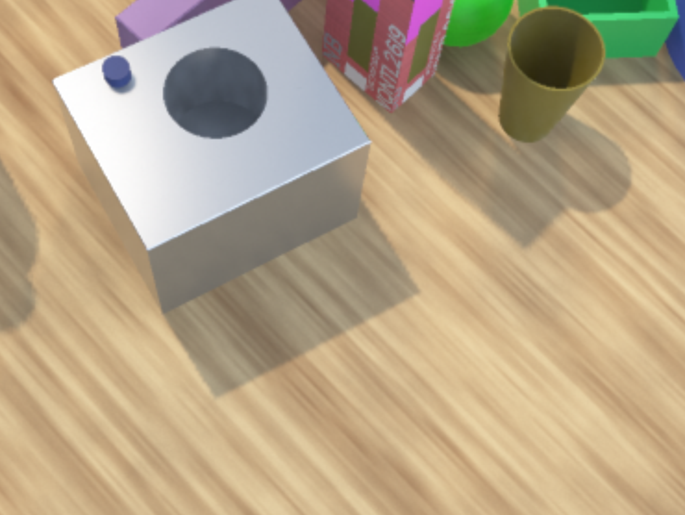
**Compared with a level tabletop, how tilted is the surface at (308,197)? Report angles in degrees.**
Around 90°.

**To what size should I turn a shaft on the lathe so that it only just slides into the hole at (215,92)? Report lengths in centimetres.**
Around 5 cm.

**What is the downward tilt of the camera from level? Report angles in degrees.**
Around 66°.

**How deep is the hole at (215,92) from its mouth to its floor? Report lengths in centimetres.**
Around 4 cm.

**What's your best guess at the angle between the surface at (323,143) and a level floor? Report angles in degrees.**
Around 0°.

